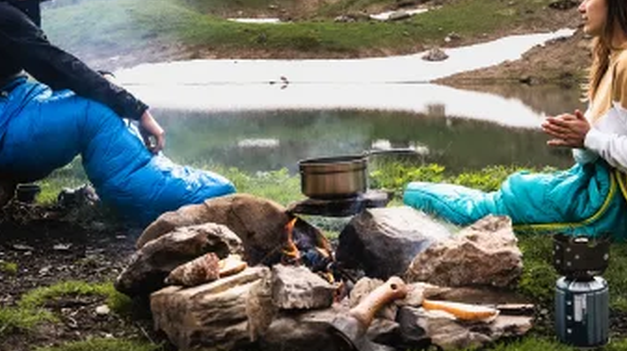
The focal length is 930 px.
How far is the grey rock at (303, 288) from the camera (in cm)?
350.0
